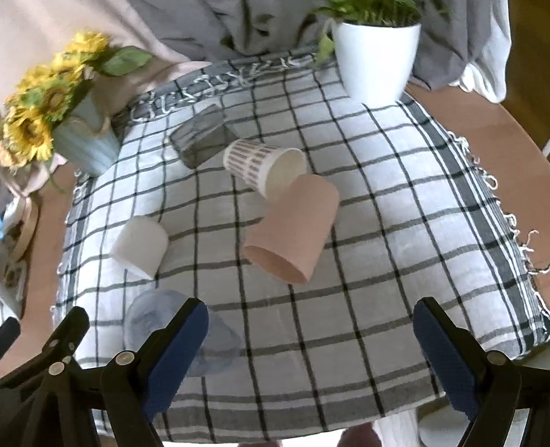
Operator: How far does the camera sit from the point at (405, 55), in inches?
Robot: 12.7
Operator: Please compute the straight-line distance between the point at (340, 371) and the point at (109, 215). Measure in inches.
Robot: 16.9
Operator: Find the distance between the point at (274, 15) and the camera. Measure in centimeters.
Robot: 38.3
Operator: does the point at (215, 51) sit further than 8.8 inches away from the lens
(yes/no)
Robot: yes
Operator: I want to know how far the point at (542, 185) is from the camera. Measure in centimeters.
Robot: 27.8
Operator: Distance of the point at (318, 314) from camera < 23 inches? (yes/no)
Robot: yes
